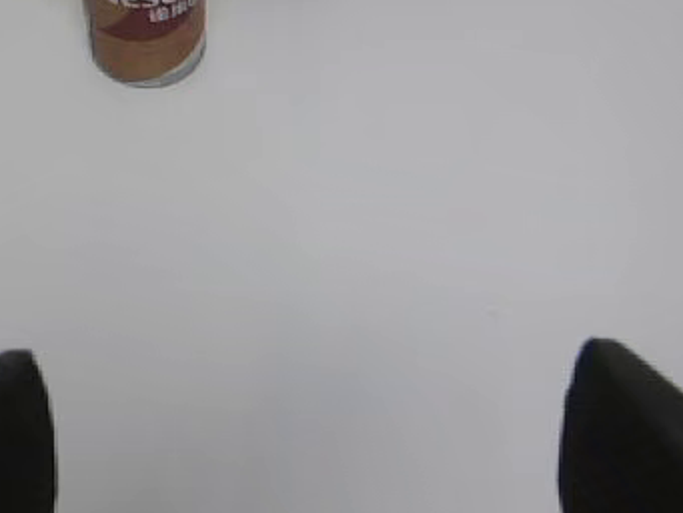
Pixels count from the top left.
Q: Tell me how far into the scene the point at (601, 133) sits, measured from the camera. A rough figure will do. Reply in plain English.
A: The depth is 471 mm.
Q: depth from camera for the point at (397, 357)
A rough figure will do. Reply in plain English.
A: Roughly 392 mm.
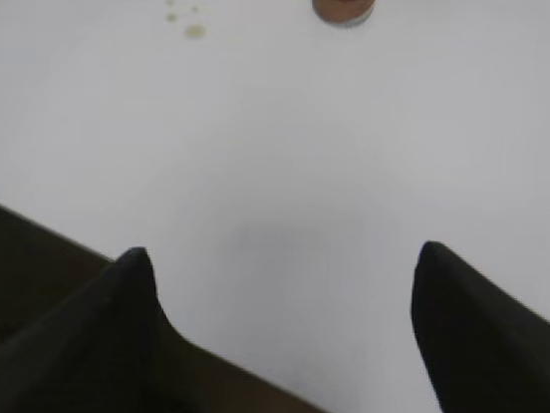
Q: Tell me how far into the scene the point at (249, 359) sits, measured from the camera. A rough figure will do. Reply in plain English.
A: The depth is 319 mm.
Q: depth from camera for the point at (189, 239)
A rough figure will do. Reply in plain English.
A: Roughly 350 mm.
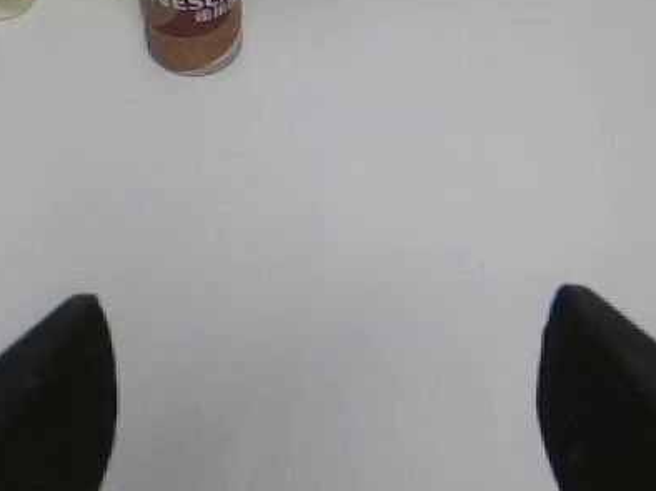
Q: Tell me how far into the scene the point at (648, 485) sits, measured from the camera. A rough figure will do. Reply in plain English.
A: The depth is 89 mm.
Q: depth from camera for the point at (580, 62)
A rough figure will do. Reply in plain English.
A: Roughly 488 mm.
